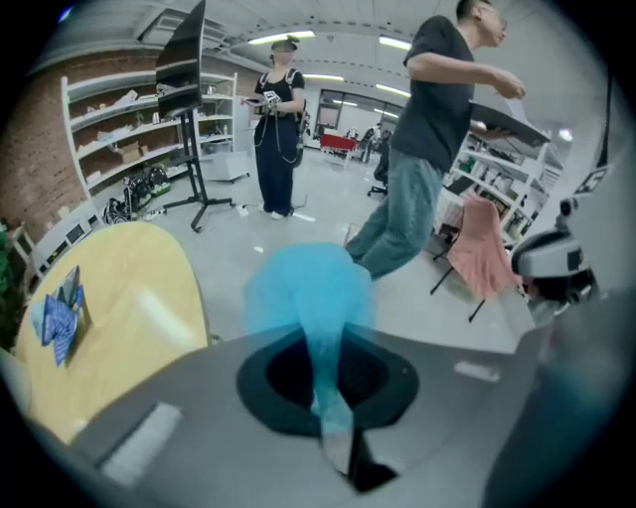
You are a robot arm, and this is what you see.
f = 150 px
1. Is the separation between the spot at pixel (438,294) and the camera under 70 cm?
No.
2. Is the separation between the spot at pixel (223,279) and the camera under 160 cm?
Yes.
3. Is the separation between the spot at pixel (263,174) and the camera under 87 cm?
No.
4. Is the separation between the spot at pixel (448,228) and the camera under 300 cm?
Yes.
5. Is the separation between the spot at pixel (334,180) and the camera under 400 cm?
Yes.
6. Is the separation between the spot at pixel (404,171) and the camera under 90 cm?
Yes.
